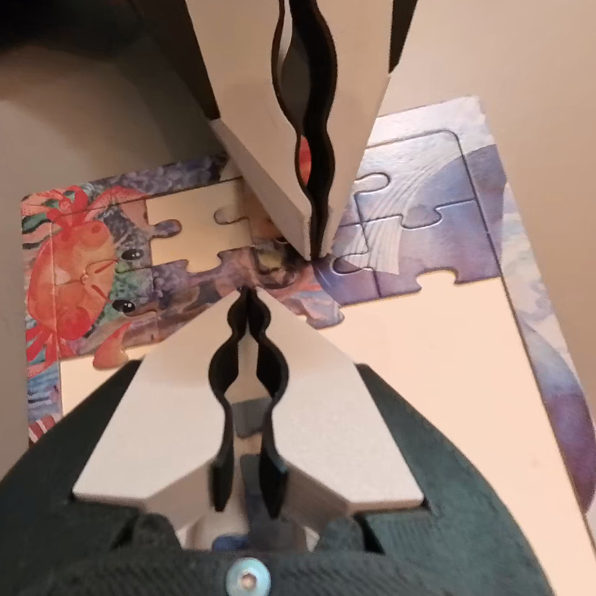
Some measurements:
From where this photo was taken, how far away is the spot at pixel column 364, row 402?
8.5 cm
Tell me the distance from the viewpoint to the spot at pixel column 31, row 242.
16.6 cm
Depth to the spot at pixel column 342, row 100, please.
12.6 cm
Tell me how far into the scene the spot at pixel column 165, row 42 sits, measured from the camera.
10.2 cm
